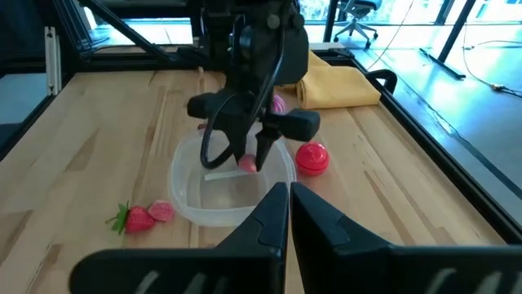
If the hand keeps moving straight where it points, how far until the fingertips are level with the red slice at [161, 210]? Give it in metres. Answer in a sentence.
Answer:
Moving straight along its axis, the tool tip reaches the level of the red slice at [161, 210] after 0.207 m.
Tell me how to nudge the arm so it's aiming right at the red slice at [161, 210]. Give it in metres. Answer in a sentence.
Answer:
The gripper is lined up with the red slice at [161, 210] once it moves 0.151 m to the left and 0.147 m down.
lateral delta fingertips to the tub at [196, 192]
Give it in metres. Answer in a sentence.
Answer:
Measured sideways from the fingers, the position of the tub at [196, 192] is 0.115 m to the left.
